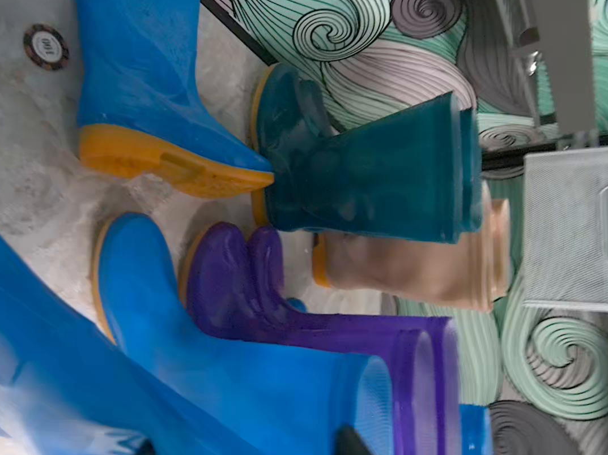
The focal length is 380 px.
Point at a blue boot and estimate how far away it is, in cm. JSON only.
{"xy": [283, 393], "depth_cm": 25.5}
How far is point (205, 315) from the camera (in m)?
0.438
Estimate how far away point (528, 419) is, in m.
0.715
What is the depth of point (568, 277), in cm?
67.1
